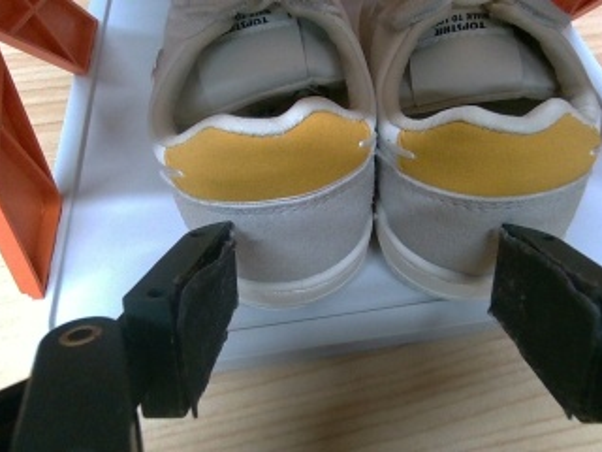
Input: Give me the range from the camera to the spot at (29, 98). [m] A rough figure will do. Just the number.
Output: 0.21
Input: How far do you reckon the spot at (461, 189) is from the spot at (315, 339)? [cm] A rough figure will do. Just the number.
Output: 7
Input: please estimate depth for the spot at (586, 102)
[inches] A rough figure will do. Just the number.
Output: 3
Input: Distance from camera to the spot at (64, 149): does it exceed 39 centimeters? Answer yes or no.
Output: no
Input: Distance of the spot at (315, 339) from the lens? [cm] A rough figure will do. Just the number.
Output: 13
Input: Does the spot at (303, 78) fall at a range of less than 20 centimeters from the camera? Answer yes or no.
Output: yes
